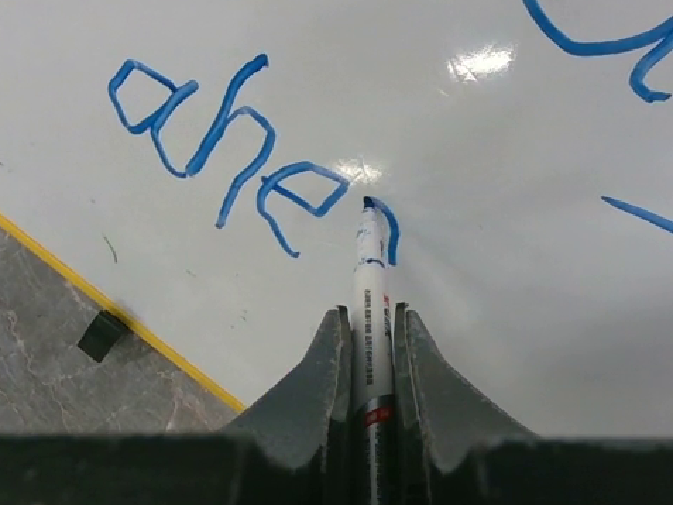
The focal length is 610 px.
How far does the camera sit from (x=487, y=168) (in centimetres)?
17.2

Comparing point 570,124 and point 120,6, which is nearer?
point 570,124

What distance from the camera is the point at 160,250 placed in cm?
24.3

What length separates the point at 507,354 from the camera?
0.657ft

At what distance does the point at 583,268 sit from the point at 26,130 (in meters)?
0.21

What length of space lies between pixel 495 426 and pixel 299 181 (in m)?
0.14

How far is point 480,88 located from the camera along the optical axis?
162 mm

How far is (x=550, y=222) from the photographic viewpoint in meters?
0.17

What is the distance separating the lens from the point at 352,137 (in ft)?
0.61

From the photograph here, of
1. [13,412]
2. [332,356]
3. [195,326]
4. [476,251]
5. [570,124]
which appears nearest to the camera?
[332,356]

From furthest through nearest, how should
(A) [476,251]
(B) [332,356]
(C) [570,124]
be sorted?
(A) [476,251] > (C) [570,124] > (B) [332,356]

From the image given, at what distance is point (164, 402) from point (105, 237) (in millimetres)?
90

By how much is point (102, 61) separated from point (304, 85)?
0.07m

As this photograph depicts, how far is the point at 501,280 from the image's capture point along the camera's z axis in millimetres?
187

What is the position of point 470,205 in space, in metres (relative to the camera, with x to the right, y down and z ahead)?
(0.040, -0.014, 0.180)

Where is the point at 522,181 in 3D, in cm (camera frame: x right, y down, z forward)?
(5.3, -2.0, 16.9)

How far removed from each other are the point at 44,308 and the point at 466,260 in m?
0.21

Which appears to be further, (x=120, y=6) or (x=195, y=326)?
(x=195, y=326)

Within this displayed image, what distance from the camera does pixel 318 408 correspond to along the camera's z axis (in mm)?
83

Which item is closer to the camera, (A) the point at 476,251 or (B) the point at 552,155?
(B) the point at 552,155

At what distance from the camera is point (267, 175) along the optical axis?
204 millimetres

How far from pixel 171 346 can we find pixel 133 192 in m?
0.07

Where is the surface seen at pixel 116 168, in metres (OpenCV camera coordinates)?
(-0.080, -0.031, 0.231)
